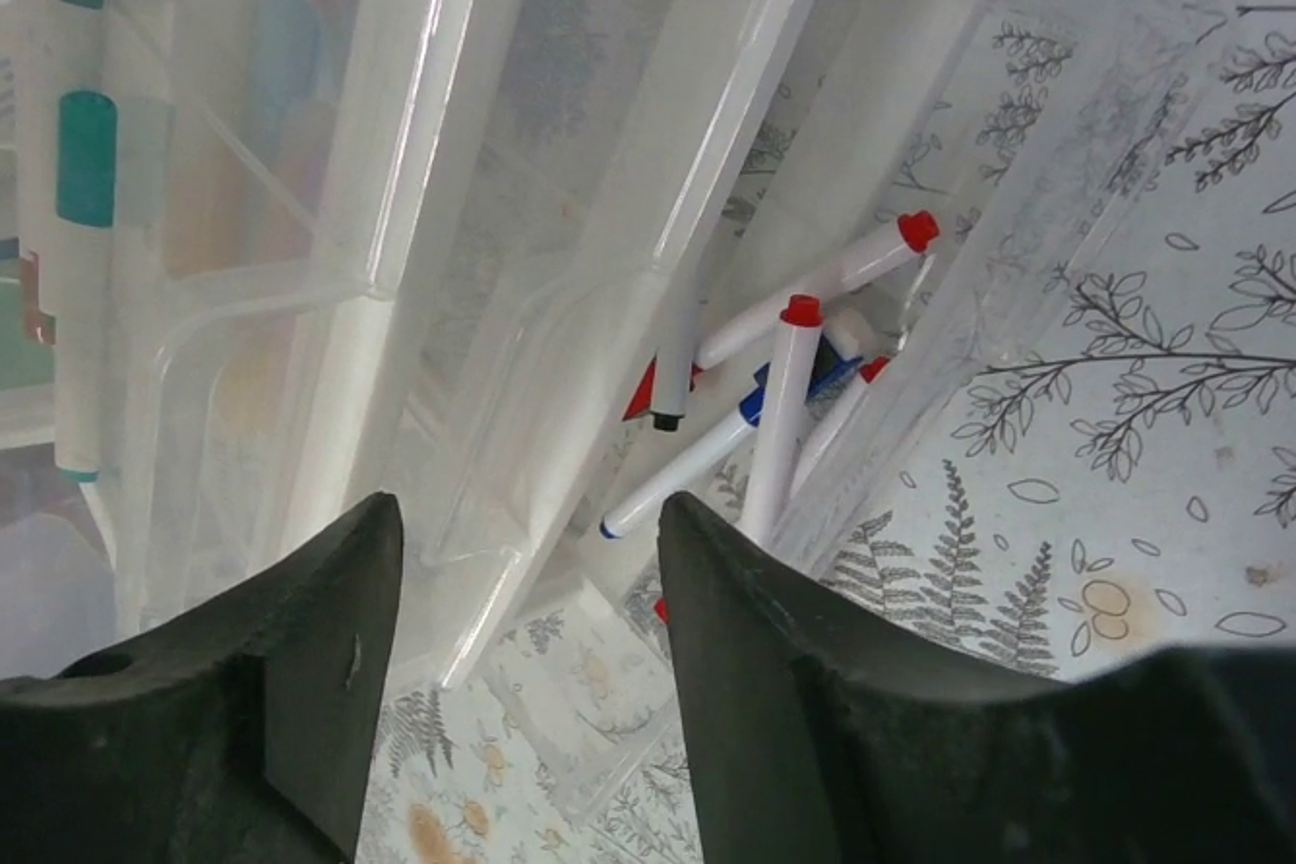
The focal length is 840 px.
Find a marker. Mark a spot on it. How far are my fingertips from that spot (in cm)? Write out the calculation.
Where the fingertips would meet: pixel (528, 512), depth ≈ 14.9 cm
Marker: pixel (897, 243), depth ≈ 18.8 cm
Ahead = object depth − fingertip depth = 18.8 − 14.9 = 3.9 cm
Right of the fingertips ≈ 8.3 cm
Down from the fingertips ≈ -5.6 cm
Total distance = √(ahead² + right² + down²) = √(3.9² + 8.3² + (-5.6)²) = 10.7 cm
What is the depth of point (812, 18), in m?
0.21
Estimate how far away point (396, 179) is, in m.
0.12
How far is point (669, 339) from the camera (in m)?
0.23
